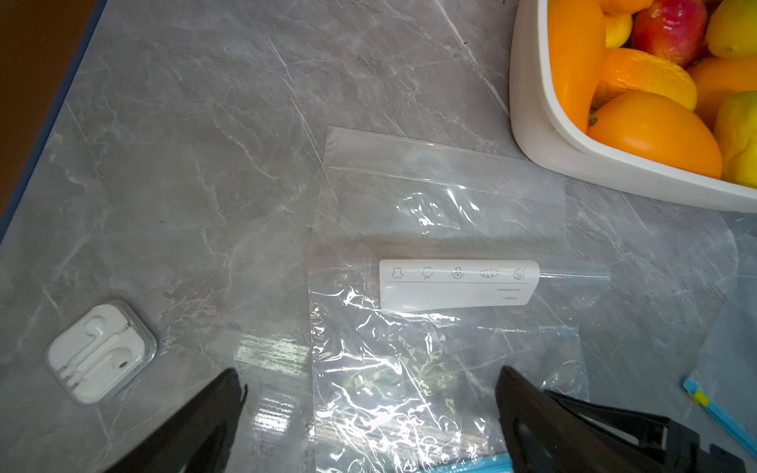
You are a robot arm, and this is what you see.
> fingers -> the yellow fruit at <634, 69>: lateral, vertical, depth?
In the tool frame, the yellow fruit at <634, 69> is offset from the fingertips by 26.9 cm to the right, 10.5 cm up and 24.7 cm forward.
